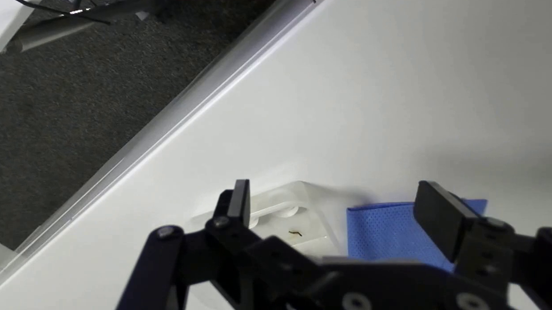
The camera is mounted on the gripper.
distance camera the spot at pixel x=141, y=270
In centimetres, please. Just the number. 9.1
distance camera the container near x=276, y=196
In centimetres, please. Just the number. 31.8
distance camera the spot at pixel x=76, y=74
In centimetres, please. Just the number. 105.6
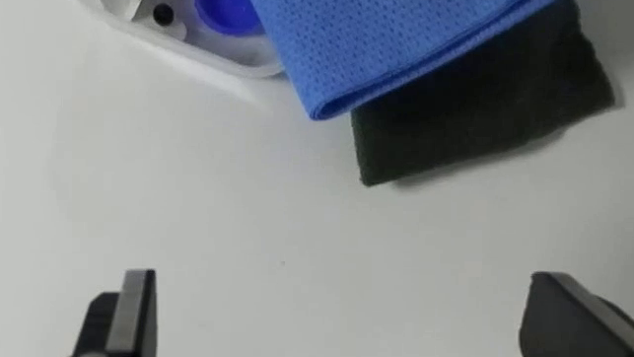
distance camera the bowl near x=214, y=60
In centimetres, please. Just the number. 34.2
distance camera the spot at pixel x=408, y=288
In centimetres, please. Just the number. 35.3
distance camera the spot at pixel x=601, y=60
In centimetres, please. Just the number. 39.7
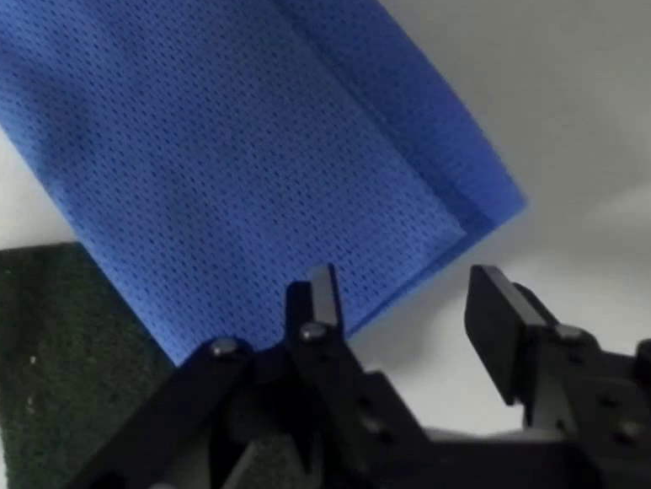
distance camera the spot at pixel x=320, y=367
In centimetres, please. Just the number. 11.3
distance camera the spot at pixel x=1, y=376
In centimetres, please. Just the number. 24.2
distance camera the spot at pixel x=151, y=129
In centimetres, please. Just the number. 22.8
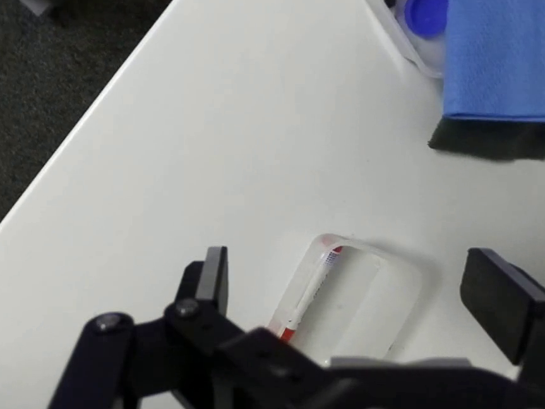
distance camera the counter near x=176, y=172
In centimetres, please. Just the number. 37.3
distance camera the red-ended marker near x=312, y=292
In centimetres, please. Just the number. 42.6
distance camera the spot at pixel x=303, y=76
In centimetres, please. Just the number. 37.4
